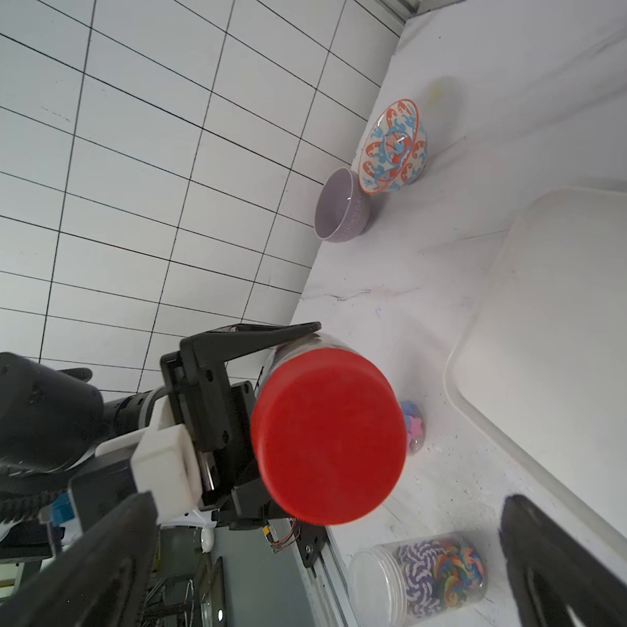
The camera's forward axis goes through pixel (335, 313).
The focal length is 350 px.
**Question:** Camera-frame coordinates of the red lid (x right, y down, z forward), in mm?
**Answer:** (1, 45, 143)

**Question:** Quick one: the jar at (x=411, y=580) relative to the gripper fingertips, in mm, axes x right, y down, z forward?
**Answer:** (68, 148, 185)

